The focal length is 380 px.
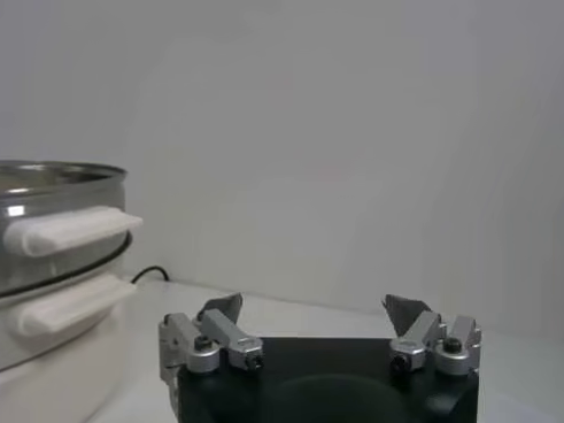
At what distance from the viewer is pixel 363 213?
53.9cm

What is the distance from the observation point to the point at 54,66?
0.685 m

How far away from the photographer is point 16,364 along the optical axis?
276mm

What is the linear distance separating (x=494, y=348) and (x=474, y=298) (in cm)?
6.9

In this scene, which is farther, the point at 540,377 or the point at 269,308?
the point at 269,308

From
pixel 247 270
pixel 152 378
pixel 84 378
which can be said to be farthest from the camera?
pixel 247 270

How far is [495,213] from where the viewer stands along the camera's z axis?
0.482 m

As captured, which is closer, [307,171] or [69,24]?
[307,171]

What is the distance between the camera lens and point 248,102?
1.858 ft

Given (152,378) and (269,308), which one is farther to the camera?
(269,308)

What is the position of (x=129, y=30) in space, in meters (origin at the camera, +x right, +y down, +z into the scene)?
(-0.248, -0.294, 0.620)

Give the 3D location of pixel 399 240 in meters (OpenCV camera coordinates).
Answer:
(0.168, 0.042, 0.530)

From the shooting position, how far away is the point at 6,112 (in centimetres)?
74.3

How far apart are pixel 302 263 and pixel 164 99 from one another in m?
0.345

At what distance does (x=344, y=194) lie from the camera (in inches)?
21.37

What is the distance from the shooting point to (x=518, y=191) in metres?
0.467

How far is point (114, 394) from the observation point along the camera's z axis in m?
0.387

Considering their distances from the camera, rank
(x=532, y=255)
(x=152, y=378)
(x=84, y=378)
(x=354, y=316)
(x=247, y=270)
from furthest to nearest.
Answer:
(x=247, y=270), (x=354, y=316), (x=532, y=255), (x=152, y=378), (x=84, y=378)

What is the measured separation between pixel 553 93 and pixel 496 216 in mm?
161

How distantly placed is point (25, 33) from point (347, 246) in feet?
2.256

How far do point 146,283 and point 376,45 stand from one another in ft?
1.739

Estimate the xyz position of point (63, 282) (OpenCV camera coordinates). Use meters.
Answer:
(-0.163, 0.053, 0.287)

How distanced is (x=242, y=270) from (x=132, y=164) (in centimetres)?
26.6
